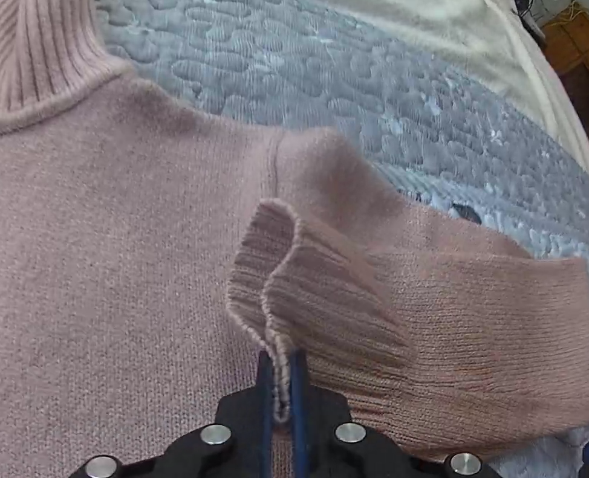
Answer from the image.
depth check: the point at column 161, row 192 vs the point at column 407, row 251, which is farther
Tell me briefly.

The point at column 407, row 251 lies farther out.

Give me the range from the camera to the point at column 6, row 24. Use metres. Tell me briefly.

About 0.15 metres from the camera.

how far is it the point at column 161, row 192 to the point at column 165, row 462
Use metres. Tell me briefly.

I get 0.12 metres.

Would you say the point at column 358, row 96 or the point at column 229, row 426 is farther from the camera? Tell me briefly.

Probably the point at column 358, row 96.

Tell me how far into the scene the point at column 333, row 241 sits, measured from the camera. Use metres. Tell me briefly.

That's 0.14 metres.

